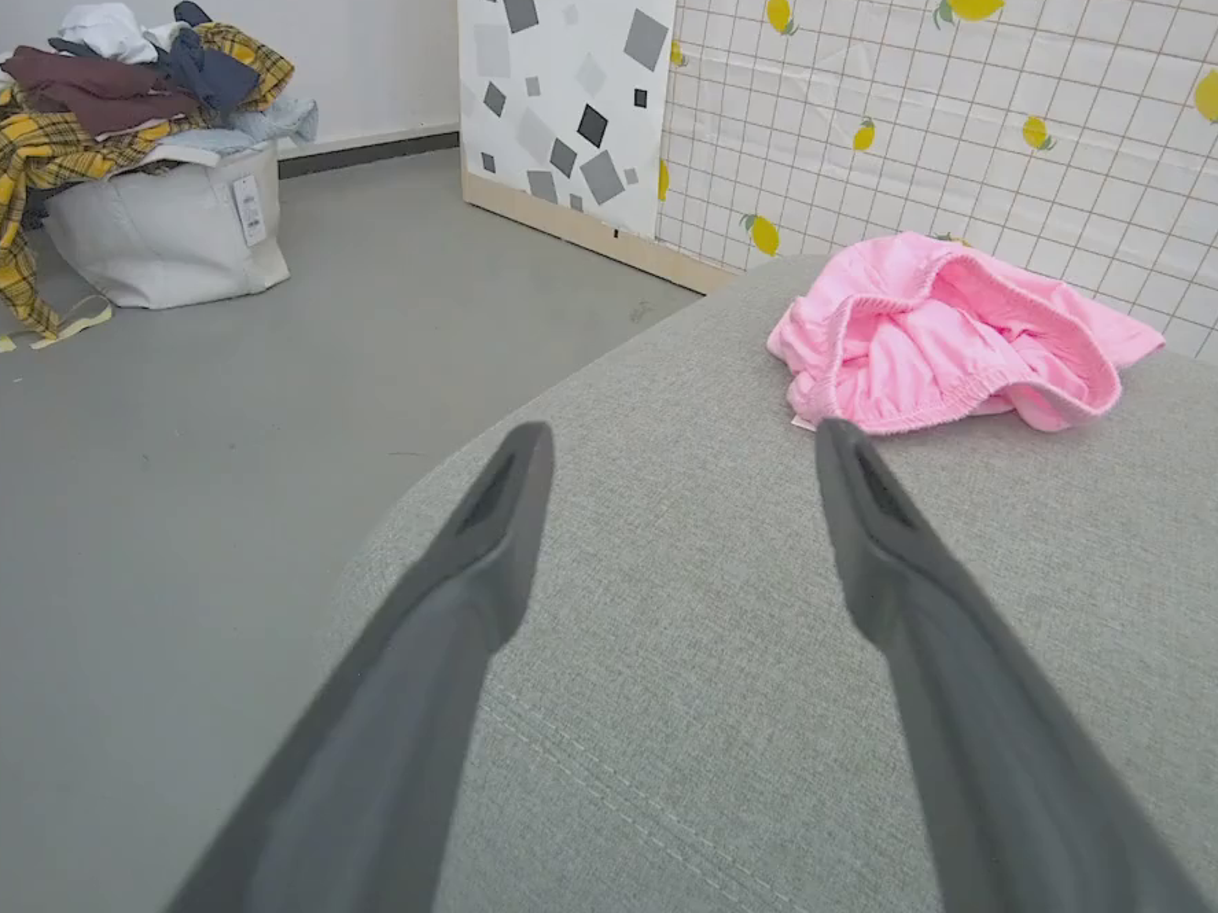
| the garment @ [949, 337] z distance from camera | 0.363 metres |
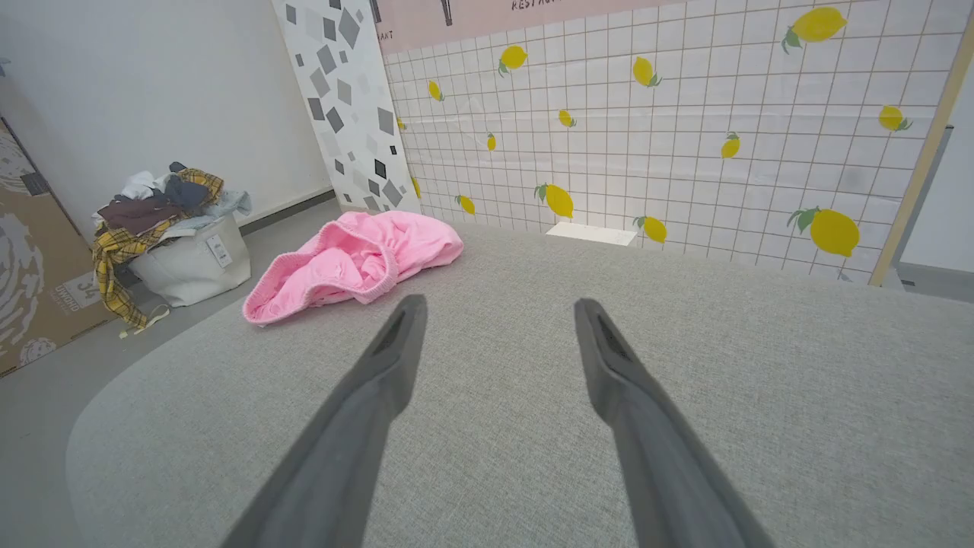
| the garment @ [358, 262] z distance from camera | 0.418 metres |
